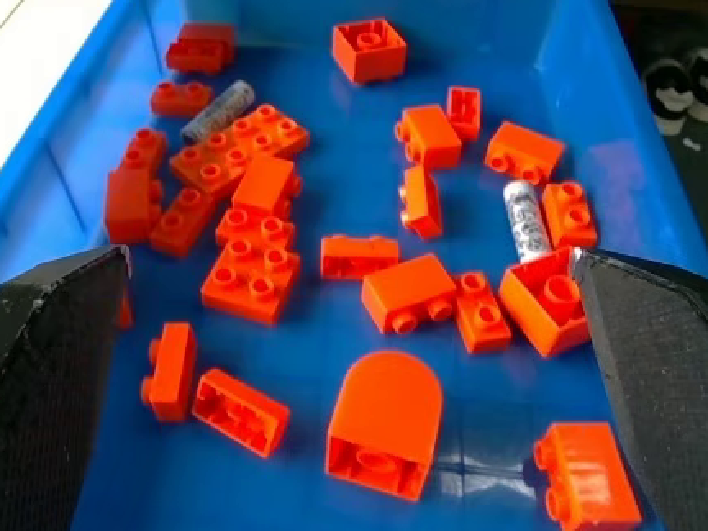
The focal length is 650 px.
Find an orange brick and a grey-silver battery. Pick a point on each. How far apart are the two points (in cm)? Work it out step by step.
Orange brick: at (426, 133), depth ≈ 29.7 cm
Grey-silver battery: at (233, 102), depth ≈ 31.7 cm
Gap in the image plane ≈ 9.2 cm
Depth gap = 31.7 - 29.7 = 2.0 cm
Total distance = √(gap in the image plane² + depth gap²) = √(9.2² + 2.0²) = 9.4 cm
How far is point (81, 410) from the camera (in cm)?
7.7
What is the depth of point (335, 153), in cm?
31.0
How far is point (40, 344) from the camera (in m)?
0.07
